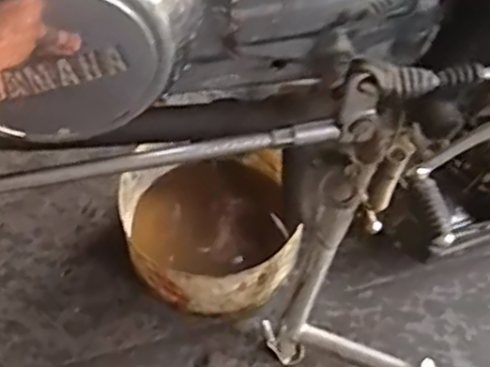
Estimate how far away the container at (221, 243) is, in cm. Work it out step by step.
Edge pixels: (122, 229), (303, 229)
True span: about 18.0 cm
Span in pixels = 303 - 122 = 181 px
Focal length: about 680 px
Depth = focal length * true span / span in pixels = 680 * 18.0 / 181 = 67.6 cm
